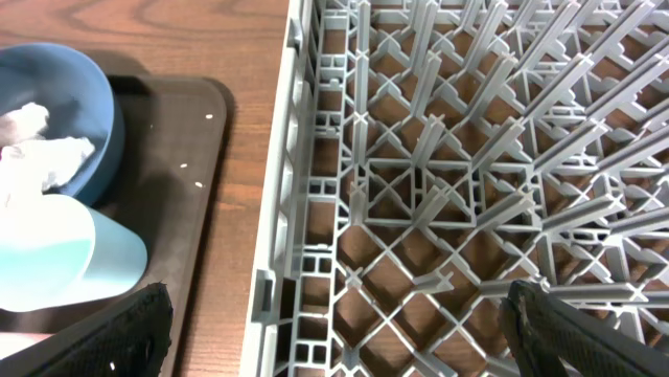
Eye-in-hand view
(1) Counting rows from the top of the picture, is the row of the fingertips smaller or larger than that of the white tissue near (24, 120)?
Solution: Larger.
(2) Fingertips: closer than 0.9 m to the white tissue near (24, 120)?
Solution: Yes.
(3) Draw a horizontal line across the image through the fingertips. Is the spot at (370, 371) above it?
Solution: No.
